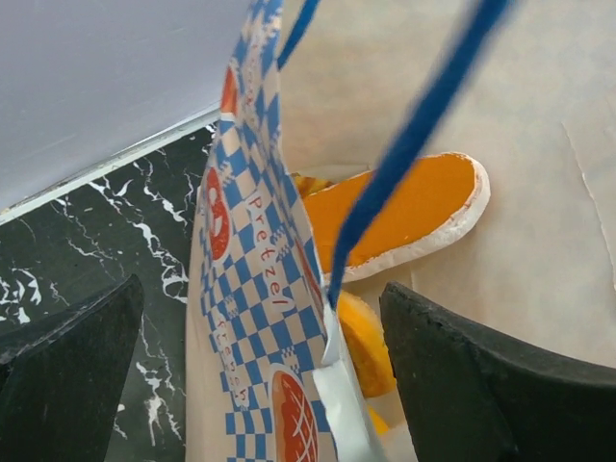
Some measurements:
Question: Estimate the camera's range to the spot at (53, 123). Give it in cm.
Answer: 33.6

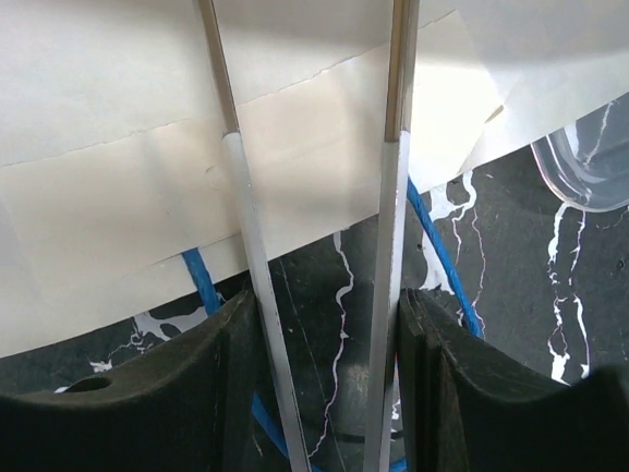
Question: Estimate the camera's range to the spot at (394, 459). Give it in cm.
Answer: 18.3

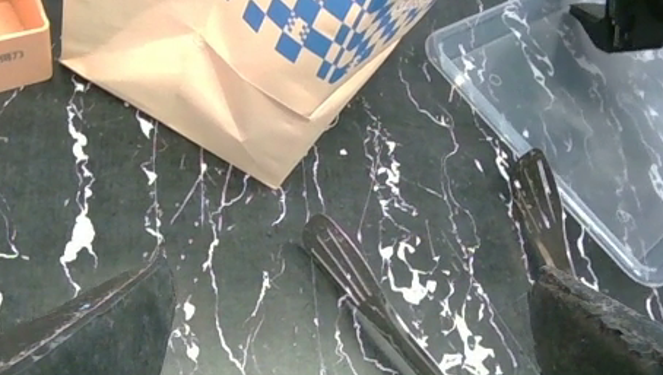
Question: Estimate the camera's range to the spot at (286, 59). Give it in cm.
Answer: 30.5

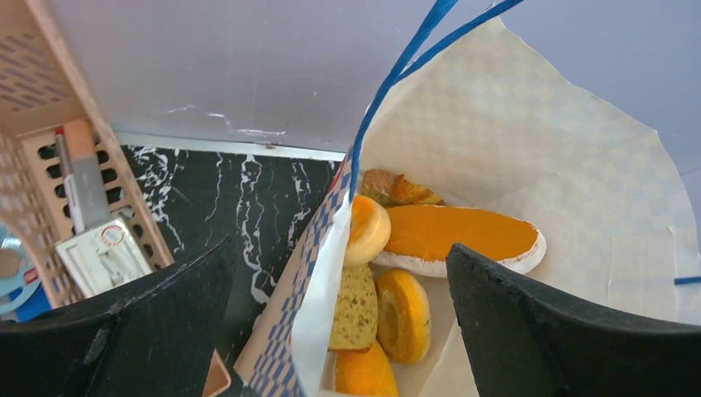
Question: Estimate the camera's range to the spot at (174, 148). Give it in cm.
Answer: 41.9

